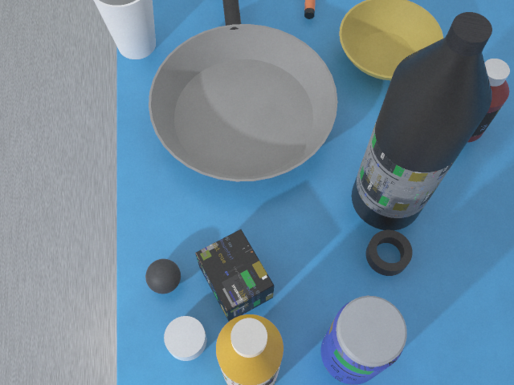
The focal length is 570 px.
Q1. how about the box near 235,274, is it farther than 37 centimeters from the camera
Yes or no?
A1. yes

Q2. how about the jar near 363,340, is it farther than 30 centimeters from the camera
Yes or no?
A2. yes

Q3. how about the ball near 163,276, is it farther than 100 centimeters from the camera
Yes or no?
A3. no

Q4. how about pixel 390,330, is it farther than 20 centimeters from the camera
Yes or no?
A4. yes

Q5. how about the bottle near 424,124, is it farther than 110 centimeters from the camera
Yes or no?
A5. no

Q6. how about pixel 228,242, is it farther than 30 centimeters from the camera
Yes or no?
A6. yes

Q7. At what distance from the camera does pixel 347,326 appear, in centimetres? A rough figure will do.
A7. 51

